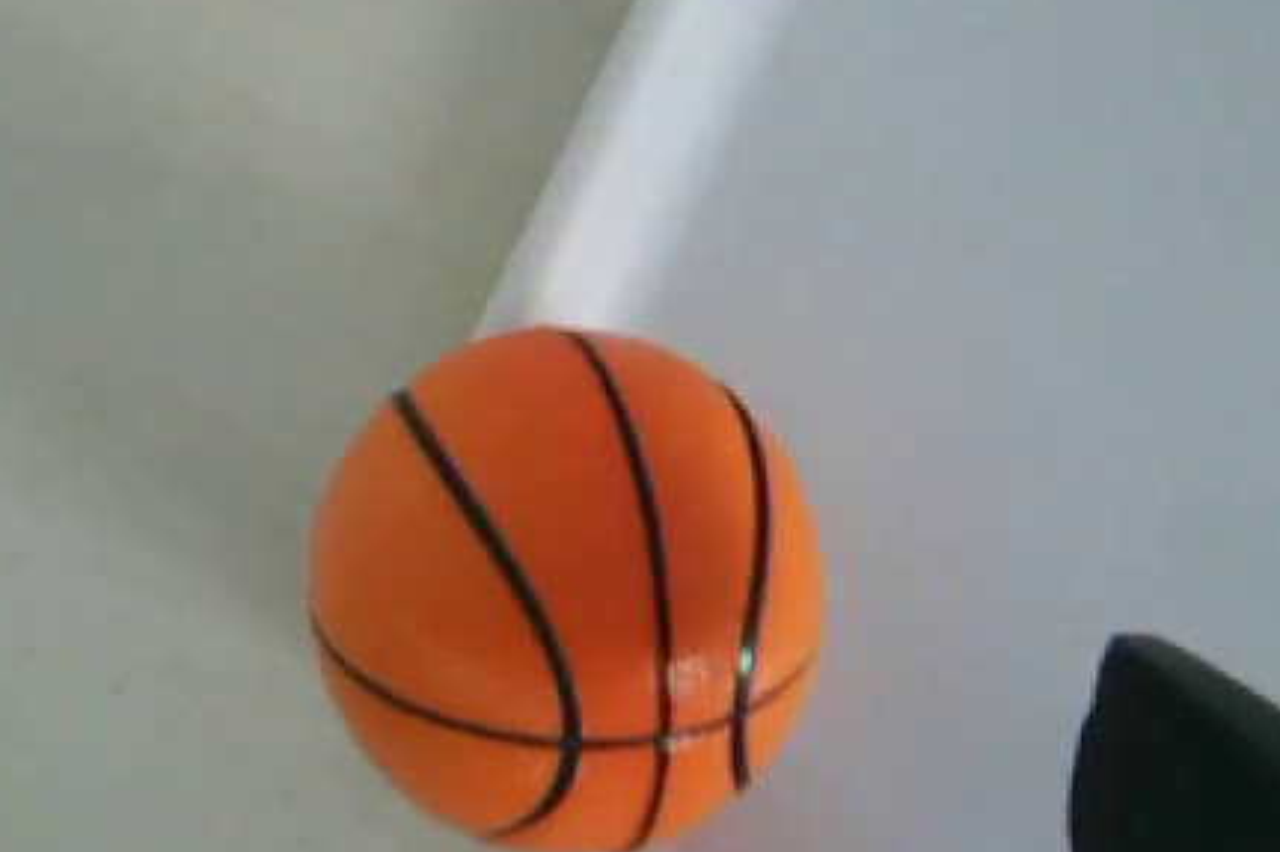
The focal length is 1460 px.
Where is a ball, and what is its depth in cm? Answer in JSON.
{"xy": [565, 592], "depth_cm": 14.2}
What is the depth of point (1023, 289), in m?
0.197
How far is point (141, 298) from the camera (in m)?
0.228
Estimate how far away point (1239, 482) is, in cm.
18.6
